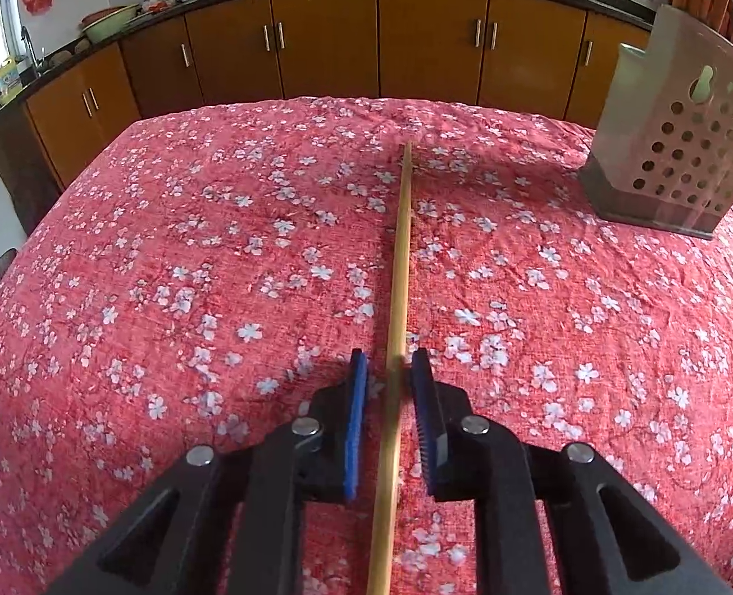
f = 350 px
Estimate, in the real 3D scene, the distance from the bamboo chopstick at 399,293 to the red floral tablecloth at 165,276.
1) 83 millimetres 2) 126 millimetres 3) 192 millimetres

2)

What distance is the bamboo chopstick at 399,293 from the camera at?
1) 709 millimetres 2) 152 millimetres 3) 70 millimetres 4) 328 millimetres

2)

What's the camera's distance to the red floral tablecloth at 165,276?
1) 167 millimetres 2) 1201 millimetres 3) 622 millimetres 4) 322 millimetres

1)

Of the point at 547,193 and the point at 543,490, which lies nearer to the camera?
1) the point at 543,490 2) the point at 547,193

1)

The point at 470,240 closer than the point at 450,321?
1) Yes 2) No

2)

